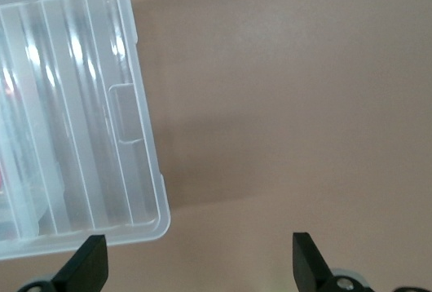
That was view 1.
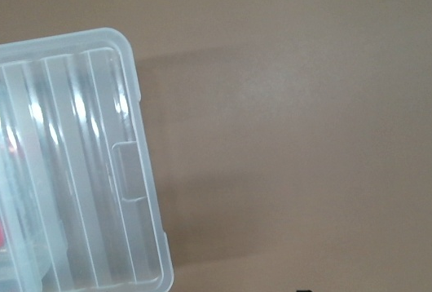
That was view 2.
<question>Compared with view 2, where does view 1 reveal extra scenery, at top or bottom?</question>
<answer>Bottom</answer>
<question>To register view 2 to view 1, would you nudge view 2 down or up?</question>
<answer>Up</answer>
